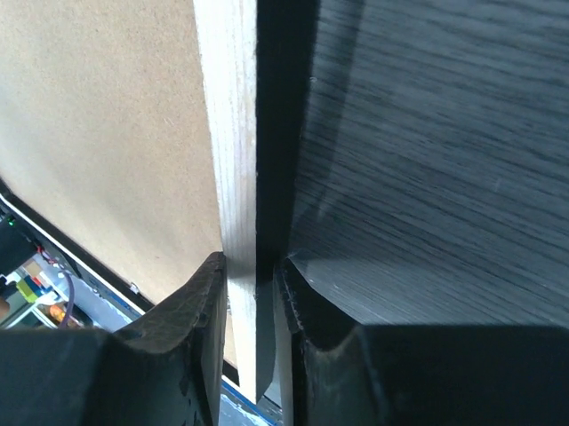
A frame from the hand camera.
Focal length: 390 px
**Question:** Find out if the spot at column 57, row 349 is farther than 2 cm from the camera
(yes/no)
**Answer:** Yes.

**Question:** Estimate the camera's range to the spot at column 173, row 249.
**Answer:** 19.5 cm.

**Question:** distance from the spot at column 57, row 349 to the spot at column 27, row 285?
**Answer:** 110.4 cm.

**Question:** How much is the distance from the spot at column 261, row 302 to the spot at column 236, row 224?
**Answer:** 4.7 cm.

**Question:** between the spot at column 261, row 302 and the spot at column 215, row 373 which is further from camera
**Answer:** The spot at column 261, row 302.

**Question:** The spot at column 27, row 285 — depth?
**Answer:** 92.1 cm.

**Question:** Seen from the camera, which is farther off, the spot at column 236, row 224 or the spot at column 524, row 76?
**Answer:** The spot at column 236, row 224.

